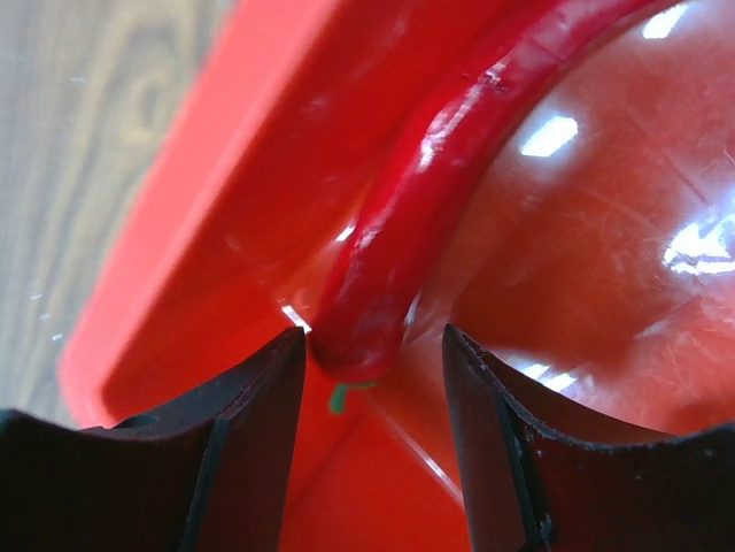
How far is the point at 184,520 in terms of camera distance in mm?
61

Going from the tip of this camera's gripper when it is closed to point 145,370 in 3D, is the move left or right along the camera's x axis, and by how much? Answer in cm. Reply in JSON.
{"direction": "left", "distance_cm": 6.2}

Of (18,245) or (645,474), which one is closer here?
(645,474)

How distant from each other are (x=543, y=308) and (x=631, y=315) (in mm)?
24

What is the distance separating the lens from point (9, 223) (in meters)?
0.248

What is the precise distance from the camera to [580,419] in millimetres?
74

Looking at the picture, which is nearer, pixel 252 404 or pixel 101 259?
pixel 252 404

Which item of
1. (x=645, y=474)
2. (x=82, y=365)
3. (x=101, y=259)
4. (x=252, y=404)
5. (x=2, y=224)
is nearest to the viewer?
(x=645, y=474)

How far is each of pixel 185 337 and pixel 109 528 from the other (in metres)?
0.088

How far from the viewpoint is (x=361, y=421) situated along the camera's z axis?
17.1cm

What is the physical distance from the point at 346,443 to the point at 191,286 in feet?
0.289

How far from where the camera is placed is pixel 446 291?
148 millimetres

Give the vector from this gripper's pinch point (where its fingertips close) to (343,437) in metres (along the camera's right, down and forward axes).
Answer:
(-0.010, 0.038, 0.014)

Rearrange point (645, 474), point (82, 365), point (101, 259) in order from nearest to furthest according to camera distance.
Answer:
point (645, 474) < point (82, 365) < point (101, 259)

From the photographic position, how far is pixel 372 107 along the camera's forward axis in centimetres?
9.1

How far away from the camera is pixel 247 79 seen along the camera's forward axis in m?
0.065

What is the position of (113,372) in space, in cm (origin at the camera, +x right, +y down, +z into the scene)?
(-6.6, 2.2, 11.1)

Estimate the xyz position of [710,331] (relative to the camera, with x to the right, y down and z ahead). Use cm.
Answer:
(9.0, 1.3, 12.0)

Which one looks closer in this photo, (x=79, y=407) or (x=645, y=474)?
(x=645, y=474)

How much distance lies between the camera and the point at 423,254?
0.120 metres

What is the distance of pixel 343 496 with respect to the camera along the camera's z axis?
15.0 centimetres

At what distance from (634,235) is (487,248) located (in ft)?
0.129

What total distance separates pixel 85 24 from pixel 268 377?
17.1cm

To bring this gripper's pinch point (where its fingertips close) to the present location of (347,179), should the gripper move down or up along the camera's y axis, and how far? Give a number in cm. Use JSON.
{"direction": "up", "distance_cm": 4.5}

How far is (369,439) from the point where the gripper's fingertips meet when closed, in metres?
0.045

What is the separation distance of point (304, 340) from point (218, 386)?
2.20 inches

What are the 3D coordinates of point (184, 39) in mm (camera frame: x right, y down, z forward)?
(-69, -87, 159)
